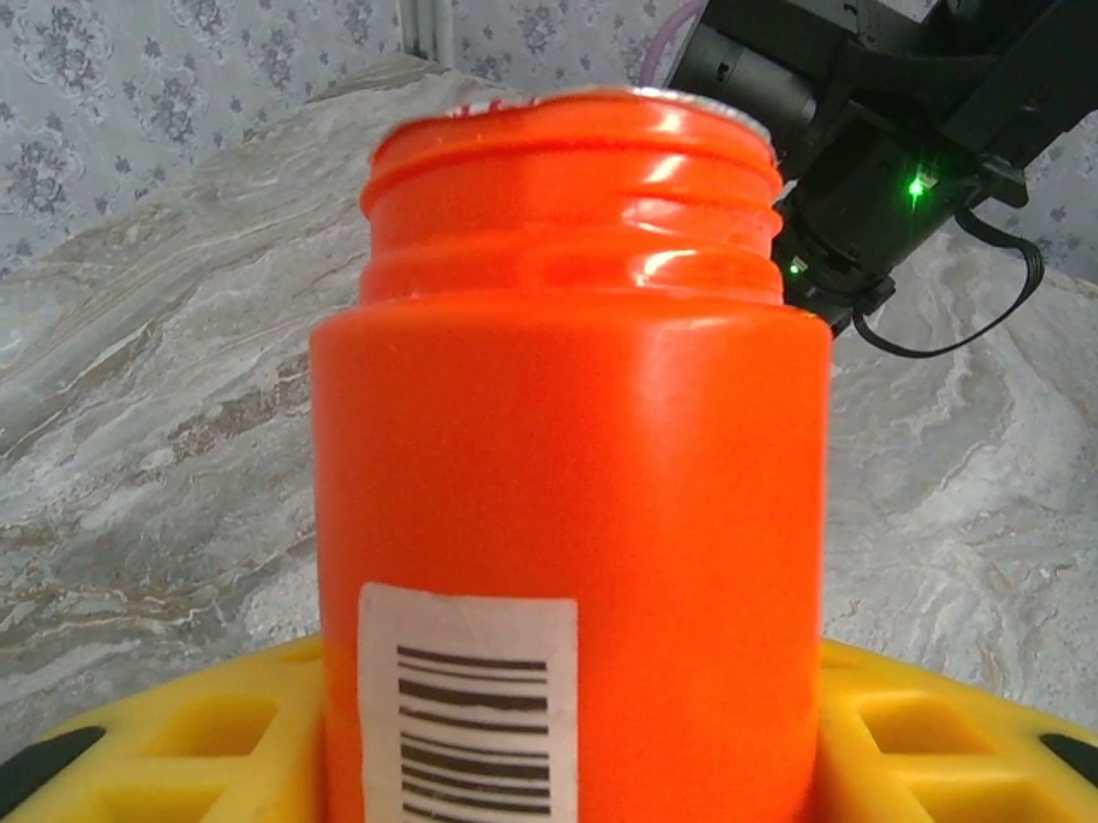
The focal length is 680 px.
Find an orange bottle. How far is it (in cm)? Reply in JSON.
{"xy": [570, 386], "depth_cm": 5.0}
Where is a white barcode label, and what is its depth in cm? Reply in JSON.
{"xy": [467, 678], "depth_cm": 5.3}
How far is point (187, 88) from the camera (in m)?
0.522
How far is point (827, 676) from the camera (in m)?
0.072
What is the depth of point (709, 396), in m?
0.053
